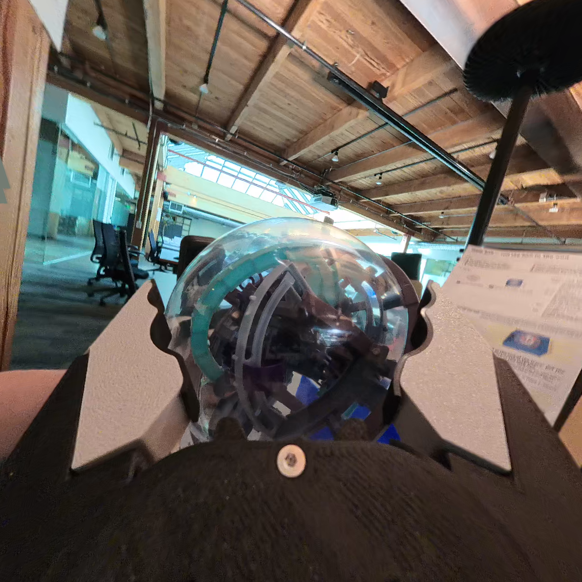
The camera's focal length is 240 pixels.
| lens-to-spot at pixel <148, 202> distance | 4.72 meters |
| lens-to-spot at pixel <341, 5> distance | 2.27 meters |
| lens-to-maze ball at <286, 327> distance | 0.12 meters |
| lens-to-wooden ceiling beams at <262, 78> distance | 3.06 meters |
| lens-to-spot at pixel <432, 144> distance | 3.29 meters |
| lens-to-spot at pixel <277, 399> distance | 0.12 meters |
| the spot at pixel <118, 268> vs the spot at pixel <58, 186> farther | the spot at pixel <58, 186> |
